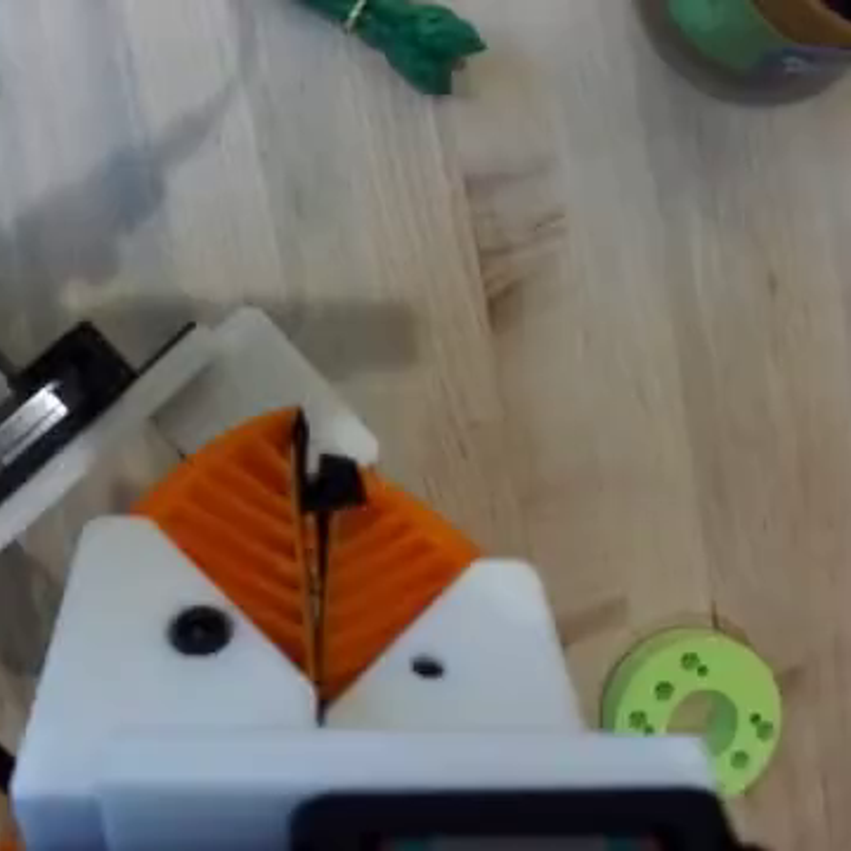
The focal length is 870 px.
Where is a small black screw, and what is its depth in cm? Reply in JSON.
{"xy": [424, 665], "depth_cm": 14.5}
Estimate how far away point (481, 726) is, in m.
0.129
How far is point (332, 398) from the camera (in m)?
0.228
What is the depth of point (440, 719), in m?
0.131
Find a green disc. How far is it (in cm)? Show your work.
Position in the image: (686, 665)
Edges: (625, 659), (776, 744)
Apparent size = √((776 - 625)² + (744 - 659)²) = 173 px
Actual size ≈ 8.9 cm
Depth = focal length · actual size / apparent size = 870 · 8.9 / 173 = 44.8 cm
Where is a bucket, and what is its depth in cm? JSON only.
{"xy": [767, 48], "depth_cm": 34.9}
